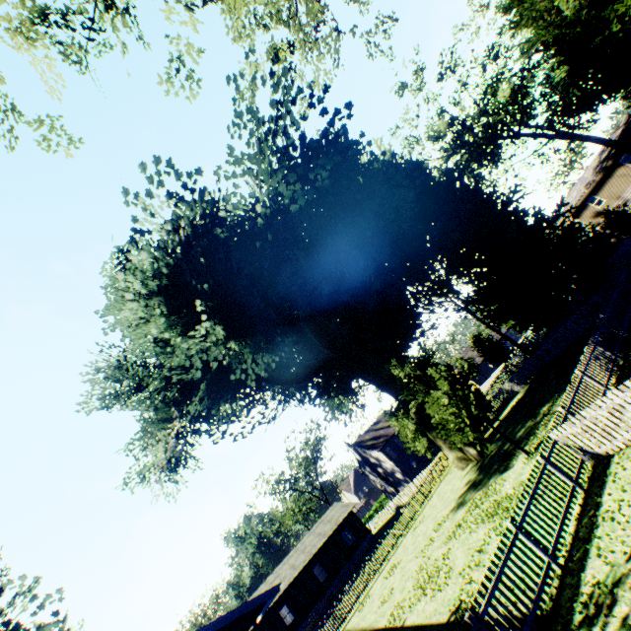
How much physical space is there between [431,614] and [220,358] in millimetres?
16222

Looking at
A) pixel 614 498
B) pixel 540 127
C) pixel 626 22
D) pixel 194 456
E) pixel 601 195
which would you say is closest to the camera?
pixel 614 498

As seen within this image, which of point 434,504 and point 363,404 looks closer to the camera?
point 434,504

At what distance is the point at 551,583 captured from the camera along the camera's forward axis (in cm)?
744

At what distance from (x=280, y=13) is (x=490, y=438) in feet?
93.2

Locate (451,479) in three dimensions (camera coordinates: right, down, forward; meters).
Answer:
(11.31, 13.69, 26.31)

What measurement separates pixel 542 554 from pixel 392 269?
1021 inches

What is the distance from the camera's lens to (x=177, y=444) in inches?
1023

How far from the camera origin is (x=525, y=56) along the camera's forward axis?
19.1 meters

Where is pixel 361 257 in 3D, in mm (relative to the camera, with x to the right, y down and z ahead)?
(3724, -4685, 25625)

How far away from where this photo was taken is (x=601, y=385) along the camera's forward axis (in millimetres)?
11938

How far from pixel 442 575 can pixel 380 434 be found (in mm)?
44512

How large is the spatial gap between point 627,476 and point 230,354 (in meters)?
17.7

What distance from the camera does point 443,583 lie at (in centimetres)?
1280

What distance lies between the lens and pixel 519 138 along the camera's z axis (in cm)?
3353

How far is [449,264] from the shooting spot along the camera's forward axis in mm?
28438

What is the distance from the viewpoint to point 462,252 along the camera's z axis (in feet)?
88.5

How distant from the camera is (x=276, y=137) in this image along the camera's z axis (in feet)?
51.1

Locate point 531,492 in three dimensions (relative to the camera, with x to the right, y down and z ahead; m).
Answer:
(5.96, 4.88, 8.70)

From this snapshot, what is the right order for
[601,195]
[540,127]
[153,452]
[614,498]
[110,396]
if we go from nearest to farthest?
[614,498] → [153,452] → [110,396] → [540,127] → [601,195]

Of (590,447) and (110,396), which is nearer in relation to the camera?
(590,447)

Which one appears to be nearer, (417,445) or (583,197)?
(417,445)

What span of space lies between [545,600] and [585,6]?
26.9 meters
